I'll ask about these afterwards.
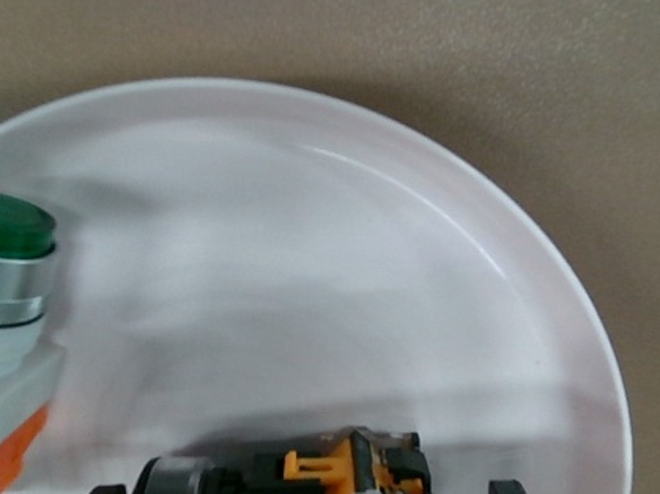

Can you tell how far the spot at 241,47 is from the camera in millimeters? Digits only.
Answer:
134
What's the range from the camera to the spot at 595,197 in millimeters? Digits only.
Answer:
137
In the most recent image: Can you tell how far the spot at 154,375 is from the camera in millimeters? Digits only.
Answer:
151
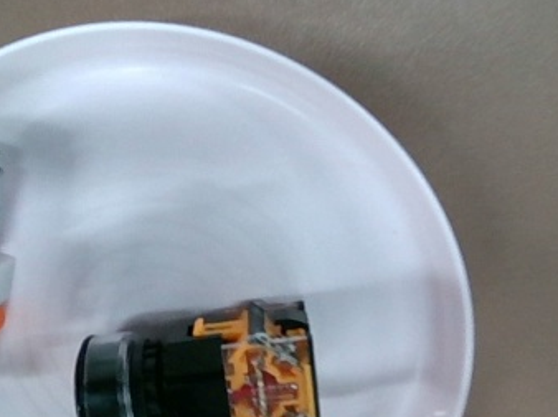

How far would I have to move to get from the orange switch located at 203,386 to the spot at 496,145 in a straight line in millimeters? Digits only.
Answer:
107
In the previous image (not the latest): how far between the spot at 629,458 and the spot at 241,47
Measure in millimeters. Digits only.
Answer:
124
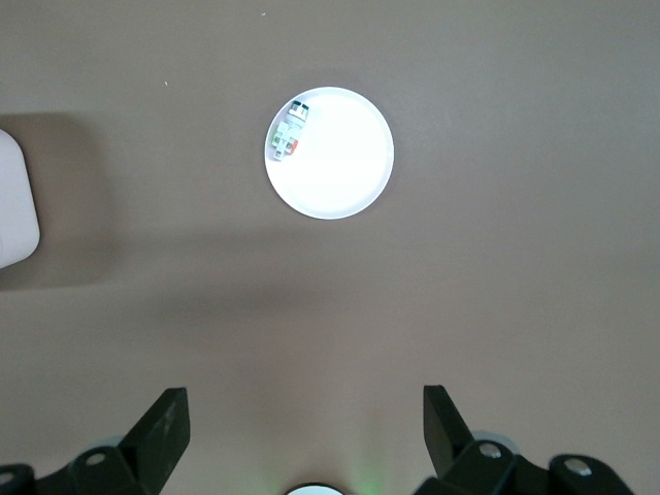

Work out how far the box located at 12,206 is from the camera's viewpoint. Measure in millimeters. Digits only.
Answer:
543
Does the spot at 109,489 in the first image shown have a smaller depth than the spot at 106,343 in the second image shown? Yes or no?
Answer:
Yes.
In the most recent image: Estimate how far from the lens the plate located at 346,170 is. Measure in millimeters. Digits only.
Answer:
587
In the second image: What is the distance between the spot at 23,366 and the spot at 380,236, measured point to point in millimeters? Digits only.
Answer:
121
